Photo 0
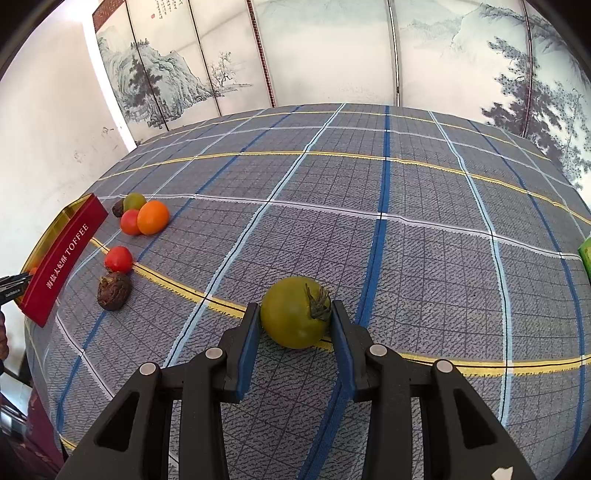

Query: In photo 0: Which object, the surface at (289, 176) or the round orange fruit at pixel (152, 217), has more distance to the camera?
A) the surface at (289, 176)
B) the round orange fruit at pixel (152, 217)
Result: A
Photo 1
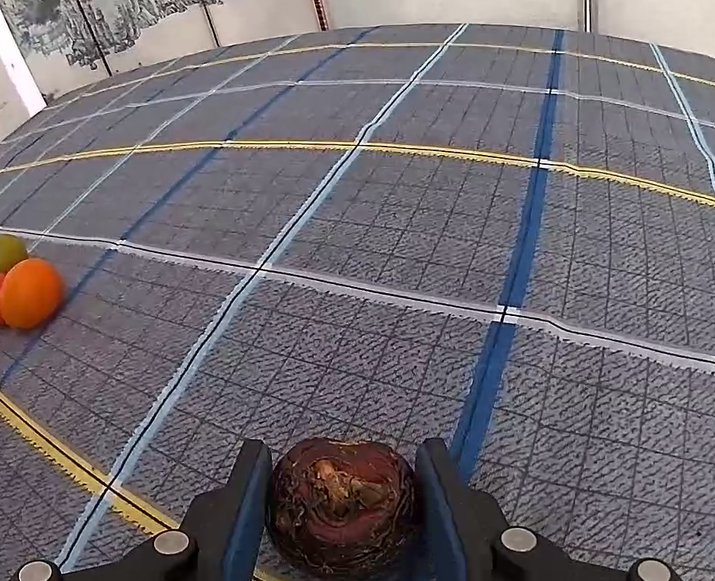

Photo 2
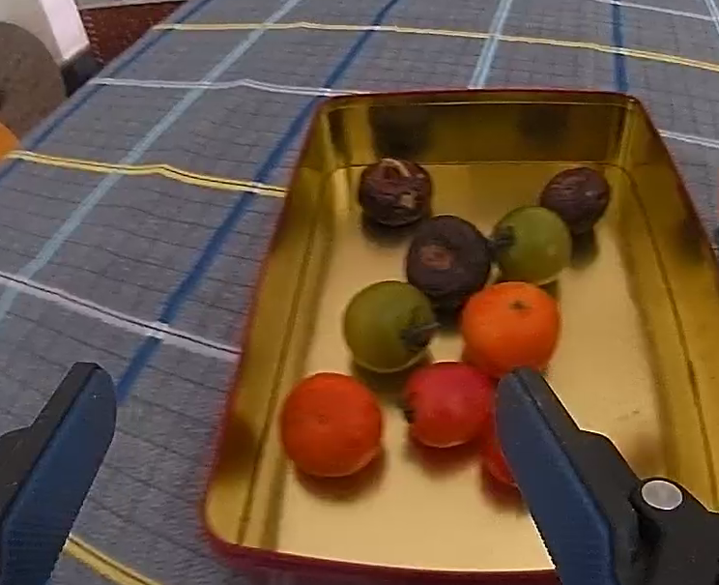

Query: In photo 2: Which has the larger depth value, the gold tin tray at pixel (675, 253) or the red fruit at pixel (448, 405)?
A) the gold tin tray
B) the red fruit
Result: A
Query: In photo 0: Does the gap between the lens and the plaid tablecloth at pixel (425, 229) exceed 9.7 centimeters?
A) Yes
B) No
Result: A
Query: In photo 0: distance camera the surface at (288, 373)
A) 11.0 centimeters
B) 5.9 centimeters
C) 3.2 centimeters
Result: A
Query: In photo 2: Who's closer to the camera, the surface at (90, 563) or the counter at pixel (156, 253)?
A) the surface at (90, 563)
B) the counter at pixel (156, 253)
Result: A
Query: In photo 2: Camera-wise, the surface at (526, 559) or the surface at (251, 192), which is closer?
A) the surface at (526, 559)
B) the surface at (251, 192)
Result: A
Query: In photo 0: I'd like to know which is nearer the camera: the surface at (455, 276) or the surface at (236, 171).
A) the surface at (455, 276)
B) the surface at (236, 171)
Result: A
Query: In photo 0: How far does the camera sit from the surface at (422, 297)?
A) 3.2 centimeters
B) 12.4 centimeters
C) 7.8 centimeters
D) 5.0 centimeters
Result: B
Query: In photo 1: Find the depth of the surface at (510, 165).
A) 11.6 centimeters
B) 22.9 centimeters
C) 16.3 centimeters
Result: B
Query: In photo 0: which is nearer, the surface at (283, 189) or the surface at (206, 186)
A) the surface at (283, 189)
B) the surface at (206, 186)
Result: A
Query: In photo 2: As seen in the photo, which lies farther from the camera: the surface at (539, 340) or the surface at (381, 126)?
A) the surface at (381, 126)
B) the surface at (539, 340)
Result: A
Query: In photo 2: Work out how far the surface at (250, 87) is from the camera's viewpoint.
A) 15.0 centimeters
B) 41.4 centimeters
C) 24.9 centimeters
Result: B
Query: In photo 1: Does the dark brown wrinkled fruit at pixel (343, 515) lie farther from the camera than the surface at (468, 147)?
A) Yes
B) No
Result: B
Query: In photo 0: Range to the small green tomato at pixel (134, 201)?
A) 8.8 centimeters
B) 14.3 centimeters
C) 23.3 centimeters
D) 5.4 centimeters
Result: C
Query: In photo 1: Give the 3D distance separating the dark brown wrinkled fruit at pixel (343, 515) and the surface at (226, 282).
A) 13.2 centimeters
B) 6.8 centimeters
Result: A
